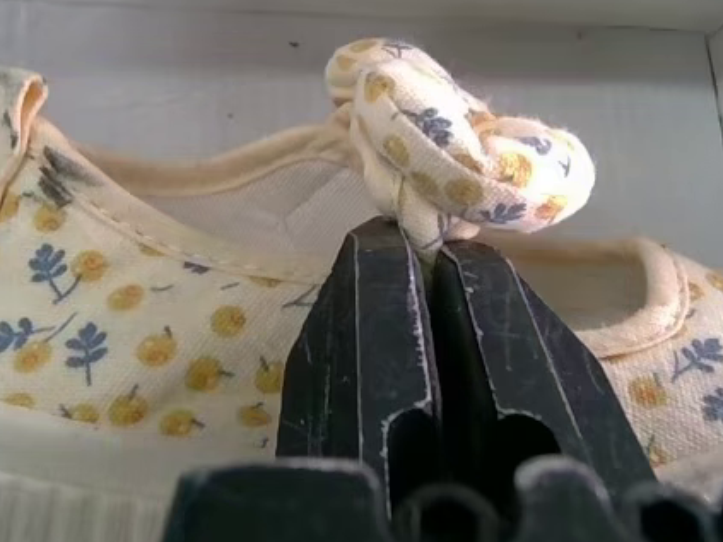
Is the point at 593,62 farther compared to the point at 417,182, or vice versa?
the point at 593,62

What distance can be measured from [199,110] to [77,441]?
5.78 inches

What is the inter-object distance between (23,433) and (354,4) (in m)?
0.181

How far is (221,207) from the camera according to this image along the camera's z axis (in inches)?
5.61

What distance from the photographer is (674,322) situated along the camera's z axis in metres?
0.111

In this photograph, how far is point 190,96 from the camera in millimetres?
227

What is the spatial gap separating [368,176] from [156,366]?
0.152 ft

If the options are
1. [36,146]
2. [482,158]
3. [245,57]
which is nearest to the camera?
[482,158]

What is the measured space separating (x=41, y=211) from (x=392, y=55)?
2.73 inches

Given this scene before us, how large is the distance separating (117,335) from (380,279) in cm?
5.5

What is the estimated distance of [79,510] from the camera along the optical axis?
0.337ft

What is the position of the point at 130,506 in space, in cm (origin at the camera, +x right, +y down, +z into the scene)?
(-3.4, 3.5, 10.3)

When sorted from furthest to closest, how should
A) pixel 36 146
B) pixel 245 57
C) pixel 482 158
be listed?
pixel 245 57 > pixel 36 146 > pixel 482 158

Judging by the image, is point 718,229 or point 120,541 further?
point 718,229

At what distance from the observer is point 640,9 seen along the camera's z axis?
250 mm

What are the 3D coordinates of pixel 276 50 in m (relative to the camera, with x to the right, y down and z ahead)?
(-0.030, -0.079, 0.235)

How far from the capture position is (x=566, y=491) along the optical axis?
0.198 ft

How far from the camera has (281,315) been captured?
0.367ft

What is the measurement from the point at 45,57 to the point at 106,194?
125 millimetres

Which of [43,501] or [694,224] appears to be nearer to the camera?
[43,501]

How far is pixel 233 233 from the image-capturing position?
0.451 feet

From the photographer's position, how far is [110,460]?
10.5 cm

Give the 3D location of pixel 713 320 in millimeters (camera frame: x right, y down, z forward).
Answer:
(59, 8, 113)
